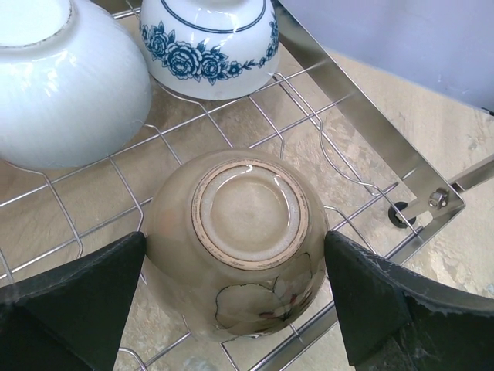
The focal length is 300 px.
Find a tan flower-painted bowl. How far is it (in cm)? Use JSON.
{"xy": [235, 228], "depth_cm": 12.9}
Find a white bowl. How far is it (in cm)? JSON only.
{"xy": [76, 84], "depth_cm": 15.9}
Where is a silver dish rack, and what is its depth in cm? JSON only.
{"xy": [436, 197], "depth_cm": 21.2}
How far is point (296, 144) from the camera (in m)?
0.29
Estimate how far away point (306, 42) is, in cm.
24.8
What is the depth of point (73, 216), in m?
0.22
